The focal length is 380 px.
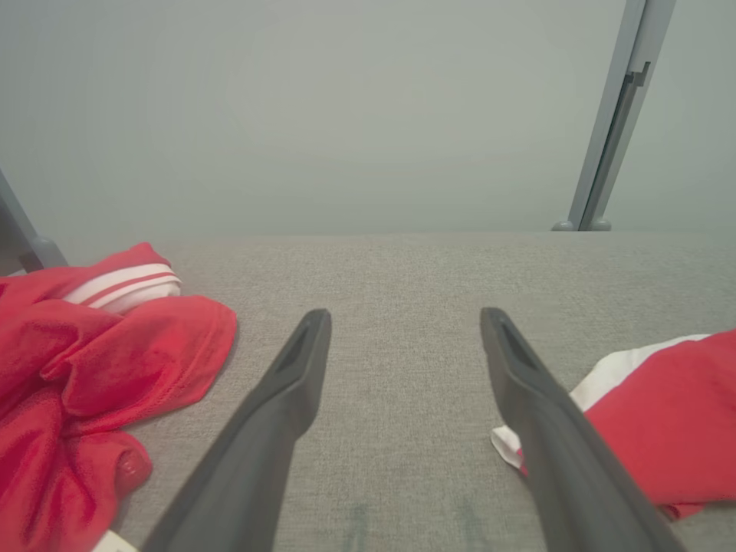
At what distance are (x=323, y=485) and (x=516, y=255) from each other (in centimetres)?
26.0

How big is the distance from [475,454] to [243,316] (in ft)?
0.622

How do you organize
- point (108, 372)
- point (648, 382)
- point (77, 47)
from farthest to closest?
1. point (77, 47)
2. point (108, 372)
3. point (648, 382)

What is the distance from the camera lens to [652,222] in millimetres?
666

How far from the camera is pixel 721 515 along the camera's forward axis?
0.143 m

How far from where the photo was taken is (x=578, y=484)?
2.16 inches

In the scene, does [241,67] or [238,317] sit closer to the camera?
[238,317]

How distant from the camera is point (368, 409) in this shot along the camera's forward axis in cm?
20.8

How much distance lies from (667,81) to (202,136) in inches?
28.95

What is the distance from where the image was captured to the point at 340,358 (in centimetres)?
24.2

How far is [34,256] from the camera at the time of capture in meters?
0.753

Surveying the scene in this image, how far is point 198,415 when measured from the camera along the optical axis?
21.6 centimetres

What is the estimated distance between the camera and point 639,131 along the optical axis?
1.903 ft

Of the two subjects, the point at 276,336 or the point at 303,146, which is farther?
the point at 303,146

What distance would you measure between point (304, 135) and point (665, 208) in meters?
0.666

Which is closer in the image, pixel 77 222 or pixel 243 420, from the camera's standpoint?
pixel 243 420

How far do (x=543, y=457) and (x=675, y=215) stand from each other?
82.5 cm

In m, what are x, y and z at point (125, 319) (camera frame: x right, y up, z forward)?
(-0.129, -0.023, 0.212)

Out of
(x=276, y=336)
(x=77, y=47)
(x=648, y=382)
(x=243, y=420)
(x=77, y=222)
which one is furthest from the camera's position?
(x=77, y=222)

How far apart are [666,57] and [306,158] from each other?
581 mm

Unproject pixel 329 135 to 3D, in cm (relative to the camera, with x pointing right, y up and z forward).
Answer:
(-5.9, 22.2, 61.3)

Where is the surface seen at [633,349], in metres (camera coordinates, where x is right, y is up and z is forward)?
(0.176, -0.048, 0.226)

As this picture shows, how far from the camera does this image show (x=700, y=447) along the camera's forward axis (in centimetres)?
15.1
